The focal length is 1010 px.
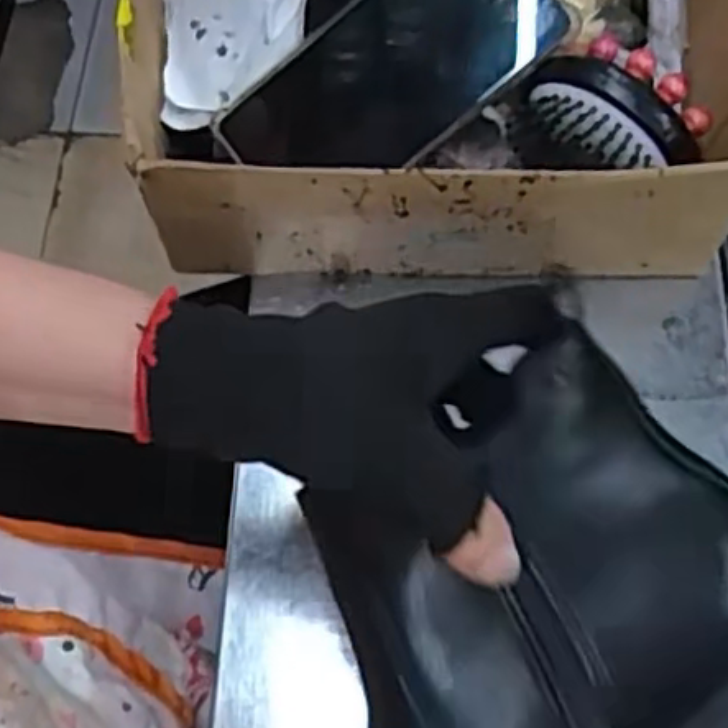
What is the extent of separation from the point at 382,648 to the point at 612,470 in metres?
0.091

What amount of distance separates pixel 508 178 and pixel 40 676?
0.255m

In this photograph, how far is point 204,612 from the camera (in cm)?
48.0

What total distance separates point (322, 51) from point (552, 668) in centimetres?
29.1

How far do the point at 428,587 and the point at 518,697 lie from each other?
4.2 centimetres

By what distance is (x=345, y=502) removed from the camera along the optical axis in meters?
0.315

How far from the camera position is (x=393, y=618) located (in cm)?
32.5

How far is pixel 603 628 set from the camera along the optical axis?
12.72 inches

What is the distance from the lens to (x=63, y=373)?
1.041 ft

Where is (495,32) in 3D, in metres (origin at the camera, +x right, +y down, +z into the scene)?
(0.060, -0.152, 0.451)

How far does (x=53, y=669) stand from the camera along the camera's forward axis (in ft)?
1.224

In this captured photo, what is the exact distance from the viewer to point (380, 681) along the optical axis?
333mm

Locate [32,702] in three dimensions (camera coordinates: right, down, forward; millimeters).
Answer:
(-111, 112, 345)

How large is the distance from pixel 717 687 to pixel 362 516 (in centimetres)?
12.0

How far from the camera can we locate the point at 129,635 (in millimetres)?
422

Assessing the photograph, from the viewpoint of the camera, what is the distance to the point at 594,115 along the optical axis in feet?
1.468

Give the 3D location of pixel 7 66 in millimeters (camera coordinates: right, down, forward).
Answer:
(-510, -425, 1382)
